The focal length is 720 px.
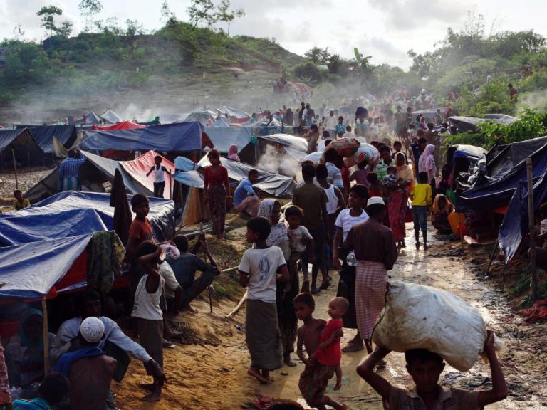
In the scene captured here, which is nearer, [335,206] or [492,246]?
[335,206]

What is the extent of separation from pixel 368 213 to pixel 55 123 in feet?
127

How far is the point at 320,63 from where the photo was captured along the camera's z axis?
64252mm

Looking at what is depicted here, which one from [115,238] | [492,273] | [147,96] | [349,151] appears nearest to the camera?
[115,238]

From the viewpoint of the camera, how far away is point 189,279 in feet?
28.9

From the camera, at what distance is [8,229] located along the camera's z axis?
8106 millimetres

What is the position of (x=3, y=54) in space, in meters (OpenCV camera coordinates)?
(-24.48, -13.66, 66.17)

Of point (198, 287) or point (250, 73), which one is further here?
point (250, 73)

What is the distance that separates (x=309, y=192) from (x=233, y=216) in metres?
7.05

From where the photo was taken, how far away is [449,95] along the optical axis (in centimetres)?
3677

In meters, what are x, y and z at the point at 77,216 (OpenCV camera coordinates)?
(-2.40, 0.14, 8.92)

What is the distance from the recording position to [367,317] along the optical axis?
7.08m

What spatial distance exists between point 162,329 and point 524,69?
3309 centimetres

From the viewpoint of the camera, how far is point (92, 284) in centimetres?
685

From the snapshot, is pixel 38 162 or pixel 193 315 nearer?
pixel 193 315

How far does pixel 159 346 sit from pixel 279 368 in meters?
1.25

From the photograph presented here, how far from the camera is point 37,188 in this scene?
17.7m

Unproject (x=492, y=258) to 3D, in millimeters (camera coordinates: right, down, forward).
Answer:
(3341, 821, 10820)

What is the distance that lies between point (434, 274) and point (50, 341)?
6794 millimetres

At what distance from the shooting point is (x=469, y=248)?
12.6 meters

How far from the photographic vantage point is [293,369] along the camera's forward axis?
24.1 ft

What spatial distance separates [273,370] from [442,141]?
582 inches

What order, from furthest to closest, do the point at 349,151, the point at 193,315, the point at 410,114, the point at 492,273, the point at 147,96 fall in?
1. the point at 147,96
2. the point at 410,114
3. the point at 349,151
4. the point at 492,273
5. the point at 193,315
